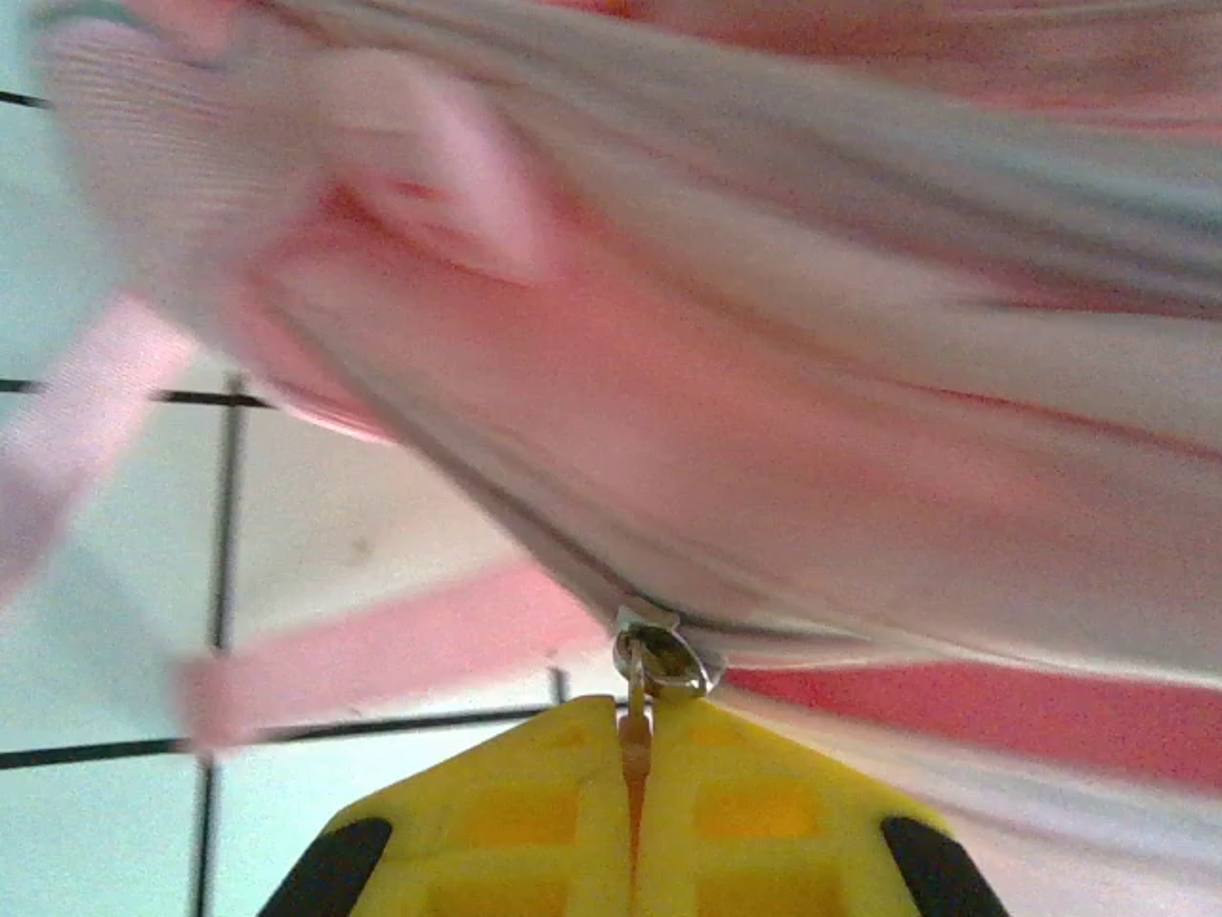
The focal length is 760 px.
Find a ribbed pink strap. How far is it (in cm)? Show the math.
Position in the image: (493, 625)
Edge pixels: (377, 607), (401, 693)
Size in pixels = sqrt((401 - 377)**2 + (693 - 607)**2) = 89 px
Physical size ~ 2.7 cm
Depth = focal length * physical size / size in pixels = 760 * 2.7 / 89 = 23.1 cm
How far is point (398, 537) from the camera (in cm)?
23.9
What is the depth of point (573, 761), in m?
0.074
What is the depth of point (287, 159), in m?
0.215
